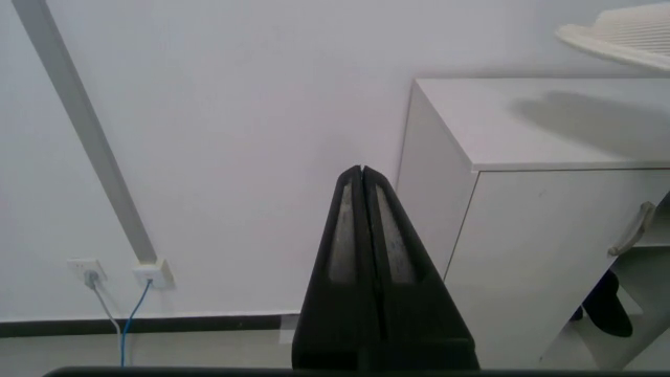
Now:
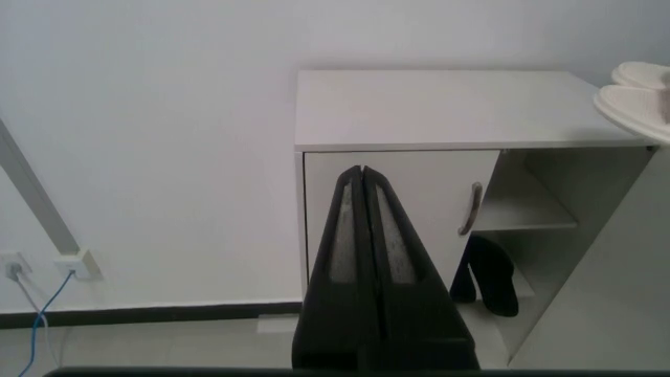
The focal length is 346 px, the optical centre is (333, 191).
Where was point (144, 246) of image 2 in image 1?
[223, 256]
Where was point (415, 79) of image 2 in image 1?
[545, 87]
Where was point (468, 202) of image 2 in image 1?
[631, 222]
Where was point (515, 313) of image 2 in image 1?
[629, 333]
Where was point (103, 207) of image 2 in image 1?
[187, 217]
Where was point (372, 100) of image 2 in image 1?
[518, 111]
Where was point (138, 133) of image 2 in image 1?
[236, 142]
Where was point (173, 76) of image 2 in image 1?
[281, 84]
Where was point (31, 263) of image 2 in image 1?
[109, 271]
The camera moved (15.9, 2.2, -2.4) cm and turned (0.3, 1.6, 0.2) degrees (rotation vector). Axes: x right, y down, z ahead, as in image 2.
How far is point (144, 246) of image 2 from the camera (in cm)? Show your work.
In image 1: (223, 256)
Lens distortion: small
Without the rotation = (223, 256) rotated by (-0.3, -1.6, -0.2) degrees = (212, 259)
Parallax in x = 212 - 144 = 68 px
Pixels from centre = 212 - 333 = -121 px
Depth = (focal length × move right - pixels from centre × move ahead) / parallax = (346 × 15.9 - (-121) × (-2.4)) / 68 = (5501.4 - 290.4) / 68 = 5211 / 68 = 76.6 cm
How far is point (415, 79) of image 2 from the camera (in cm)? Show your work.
In image 1: (545, 87)
Lens distortion: small
Without the rotation = (545, 87) rotated by (-0.3, -1.6, -0.2) degrees = (531, 90)
Parallax in x = 531 - 415 = 116 px
Pixels from centre = 531 - 333 = 198 px
Depth = (focal length × move right - pixels from centre × move ahead) / parallax = (346 × 15.9 - 198 × (-2.4)) / 116 = (5501.4 - (-475.2)) / 116 = 5976.6 / 116 = 51.5 cm
